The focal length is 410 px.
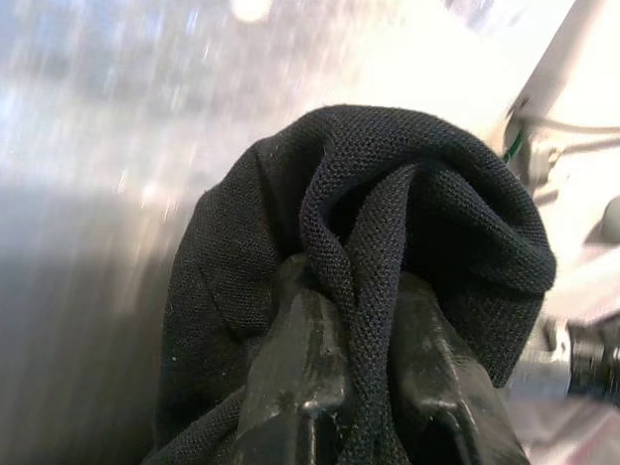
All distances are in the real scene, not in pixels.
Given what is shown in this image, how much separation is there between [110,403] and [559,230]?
1.234 feet

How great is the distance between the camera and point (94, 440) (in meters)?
0.17

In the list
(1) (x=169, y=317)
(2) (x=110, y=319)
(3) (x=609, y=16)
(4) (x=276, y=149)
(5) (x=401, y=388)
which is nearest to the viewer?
(5) (x=401, y=388)

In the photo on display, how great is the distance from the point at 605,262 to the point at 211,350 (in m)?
0.37

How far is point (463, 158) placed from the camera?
73 mm

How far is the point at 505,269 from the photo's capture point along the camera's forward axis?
7.7 cm

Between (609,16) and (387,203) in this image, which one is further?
(609,16)

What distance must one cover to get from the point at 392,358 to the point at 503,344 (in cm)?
2.9

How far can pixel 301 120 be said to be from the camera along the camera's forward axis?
80 millimetres

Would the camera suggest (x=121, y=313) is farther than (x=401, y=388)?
Yes

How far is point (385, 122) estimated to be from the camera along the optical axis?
2.76 inches

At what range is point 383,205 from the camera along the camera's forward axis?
0.228ft

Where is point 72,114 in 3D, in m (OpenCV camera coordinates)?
(-0.058, -0.029, 0.100)

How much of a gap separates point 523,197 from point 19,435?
6.95 inches

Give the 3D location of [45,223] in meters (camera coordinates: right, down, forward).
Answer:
(-0.071, -0.003, 0.109)

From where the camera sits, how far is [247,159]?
98 millimetres

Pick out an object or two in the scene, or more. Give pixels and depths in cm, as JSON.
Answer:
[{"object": "black garment", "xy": [389, 193], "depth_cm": 7.0}]

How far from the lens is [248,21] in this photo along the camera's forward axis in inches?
4.60
